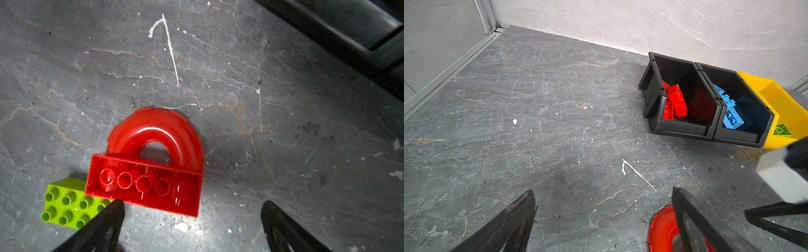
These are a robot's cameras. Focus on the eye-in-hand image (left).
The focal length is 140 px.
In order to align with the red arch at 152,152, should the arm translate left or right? left
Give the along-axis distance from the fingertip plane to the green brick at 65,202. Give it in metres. 0.021 meters
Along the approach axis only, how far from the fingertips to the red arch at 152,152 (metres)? 0.052 meters
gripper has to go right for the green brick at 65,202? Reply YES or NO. NO
